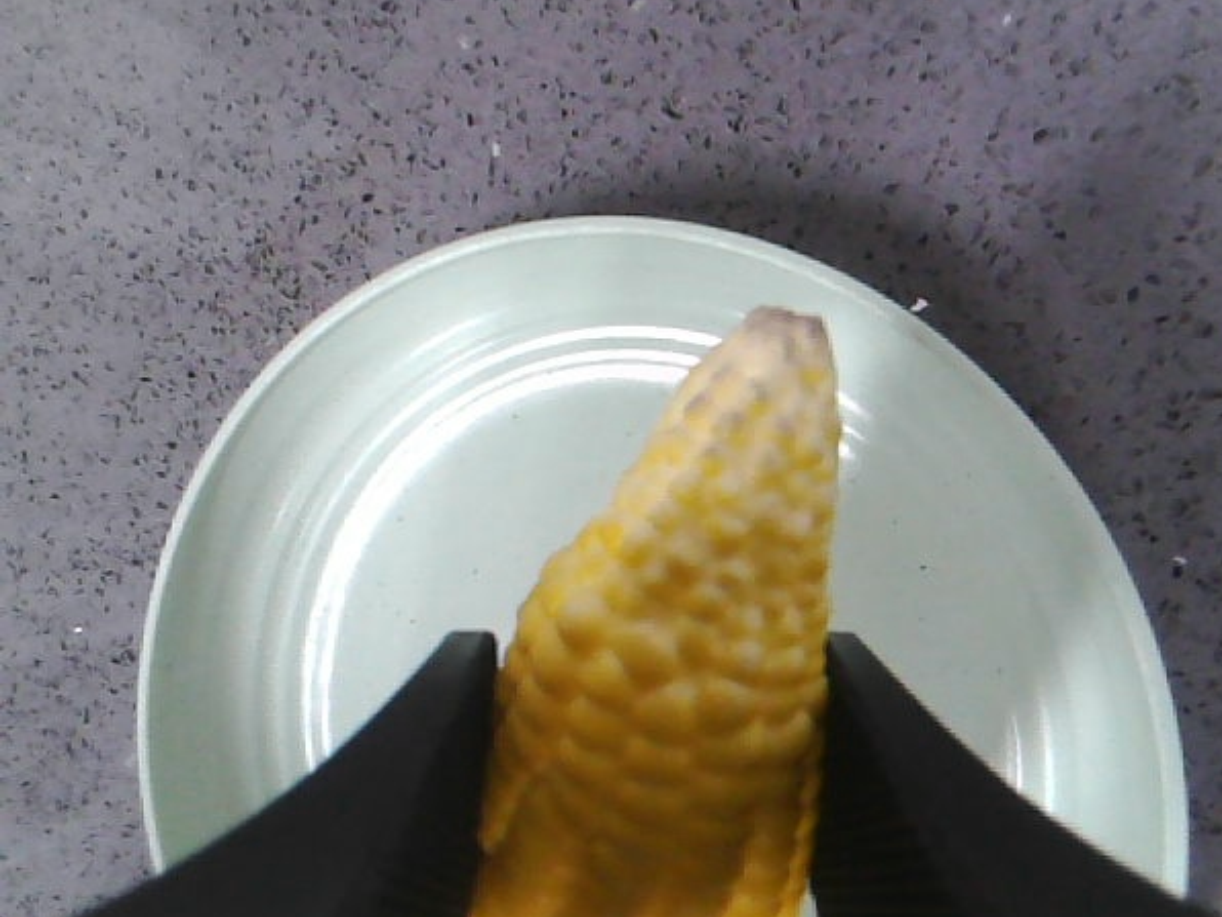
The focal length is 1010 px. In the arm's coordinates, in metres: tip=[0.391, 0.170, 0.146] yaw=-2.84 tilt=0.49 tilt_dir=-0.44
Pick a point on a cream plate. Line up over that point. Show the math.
Cream plate: at (380, 501)
Going straight down, the gripper lands at: (658, 708)
Error right in the image ≈ -0.085 m
Error up in the image ≈ 0.016 m
Image right, in the arm's axes = (cos(yaw), sin(yaw)) = (cos(-2.84), sin(-2.84)) = (-0.955, -0.297)
Image up, in the arm's axes = (-sin(yaw), cos(yaw)) = (0.297, -0.955)
Move = error right * image right + error up * image up = -0.085 * (-0.955, -0.297) + 0.016 * (0.297, -0.955) = (0.086, 0.010) m
New position = tip + move = (0.391, 0.170) + (0.086, 0.010) = (0.477, 0.180) m
Length of the move = sqrt(0.086^2 + 0.010^2) = 0.087 m
Lined up before the move (within 0.02 m)? 0.087 >= 0.02, so no
